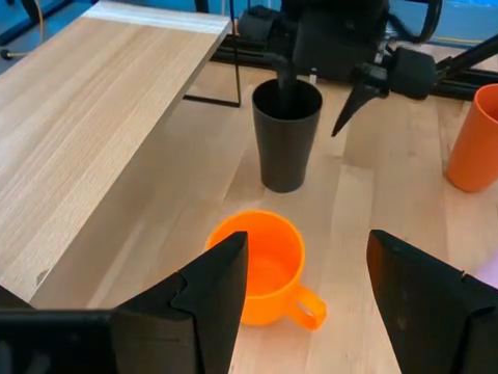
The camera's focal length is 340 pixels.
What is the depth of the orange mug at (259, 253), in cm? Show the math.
Real span ≈ 11.8 cm
Opposite edges: (240, 212), (290, 319)
Span in pixels = sqrt((290 - 240)^2 + (319 - 212)^2) = 118 px
Distance from the camera = focal length * real span / span in pixels = 340 * 11.8 / 118 = 34.0 cm
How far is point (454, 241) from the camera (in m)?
0.414
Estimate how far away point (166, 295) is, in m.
0.065
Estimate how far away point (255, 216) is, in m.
0.323
